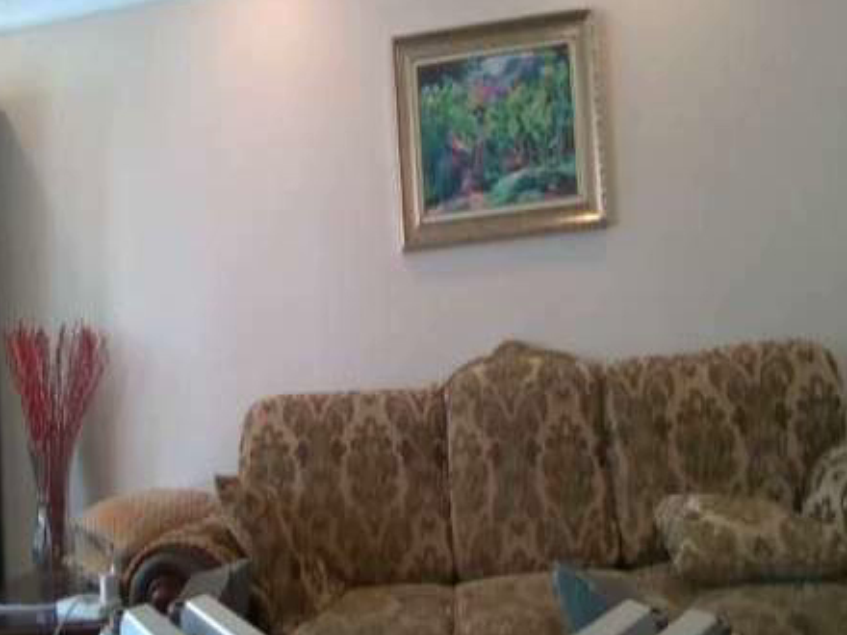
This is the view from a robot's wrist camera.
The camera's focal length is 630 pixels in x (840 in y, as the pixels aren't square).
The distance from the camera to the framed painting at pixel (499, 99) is 8 ft.
